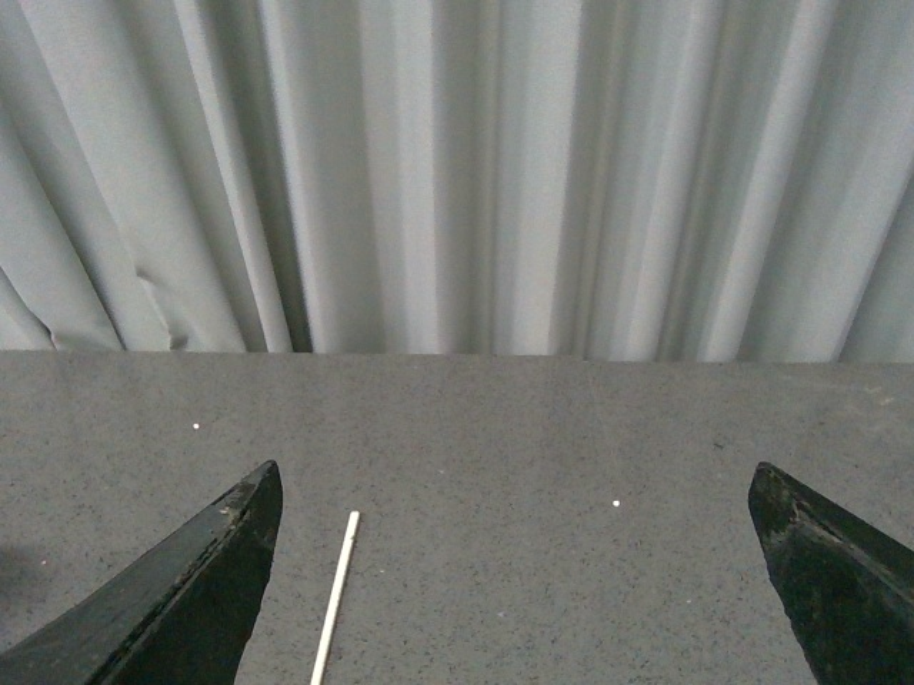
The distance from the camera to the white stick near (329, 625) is 38.1 centimeters.
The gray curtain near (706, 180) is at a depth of 61.3 centimeters.
